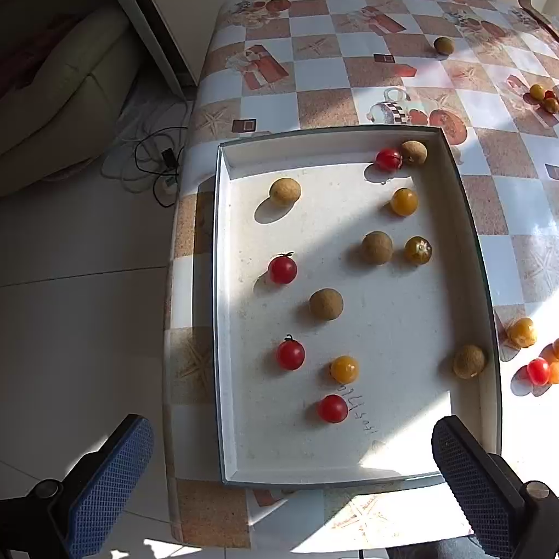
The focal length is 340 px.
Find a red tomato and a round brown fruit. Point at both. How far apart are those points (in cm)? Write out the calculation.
Red tomato: pixel (332, 406), depth ≈ 24.1 cm
Round brown fruit: pixel (326, 303), depth ≈ 25.1 cm
Difference across the image ≈ 7.6 cm
Depth difference = 25.1 - 24.1 = 1.0 cm
Distance = √(difference across the image² + depth difference²) = √(7.6² + 1.0²) = 7.7 cm
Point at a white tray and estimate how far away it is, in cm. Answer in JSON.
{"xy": [405, 317], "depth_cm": 26.1}
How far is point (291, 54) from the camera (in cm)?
34.0
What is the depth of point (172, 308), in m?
0.291
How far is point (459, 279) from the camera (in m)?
0.261
